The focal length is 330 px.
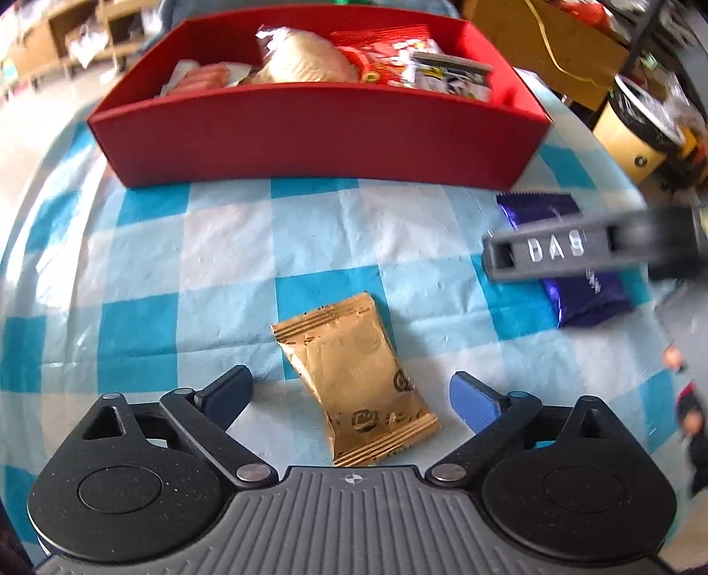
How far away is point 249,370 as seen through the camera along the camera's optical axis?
0.453 ft

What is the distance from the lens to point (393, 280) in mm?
173

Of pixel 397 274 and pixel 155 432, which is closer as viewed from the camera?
pixel 155 432

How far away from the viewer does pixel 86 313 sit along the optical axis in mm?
152

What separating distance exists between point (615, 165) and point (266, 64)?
1.119 feet

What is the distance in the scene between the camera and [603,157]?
0.245m

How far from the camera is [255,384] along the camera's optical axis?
147 millimetres

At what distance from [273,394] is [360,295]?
62 mm

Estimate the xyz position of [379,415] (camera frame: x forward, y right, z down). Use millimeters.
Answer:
(137, 11, 50)

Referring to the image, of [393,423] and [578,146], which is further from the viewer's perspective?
[578,146]

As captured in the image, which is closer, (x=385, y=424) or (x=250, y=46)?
(x=385, y=424)

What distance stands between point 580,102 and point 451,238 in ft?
2.868

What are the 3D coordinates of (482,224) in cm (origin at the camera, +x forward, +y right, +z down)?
(19.3, 8.0, -4.6)

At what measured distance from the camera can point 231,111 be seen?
0.146 m

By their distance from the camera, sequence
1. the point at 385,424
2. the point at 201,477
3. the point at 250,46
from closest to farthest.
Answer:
the point at 201,477 → the point at 385,424 → the point at 250,46

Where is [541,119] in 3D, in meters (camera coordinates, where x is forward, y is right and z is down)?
(0.145, 0.107, -0.102)

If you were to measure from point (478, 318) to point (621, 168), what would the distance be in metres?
0.266

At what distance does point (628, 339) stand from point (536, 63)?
0.793 m

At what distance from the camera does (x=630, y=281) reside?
7.45 inches

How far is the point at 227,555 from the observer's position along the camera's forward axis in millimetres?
37

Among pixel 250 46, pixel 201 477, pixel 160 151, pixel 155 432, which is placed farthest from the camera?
pixel 250 46

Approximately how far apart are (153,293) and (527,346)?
20.8 centimetres

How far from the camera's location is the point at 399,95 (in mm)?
142
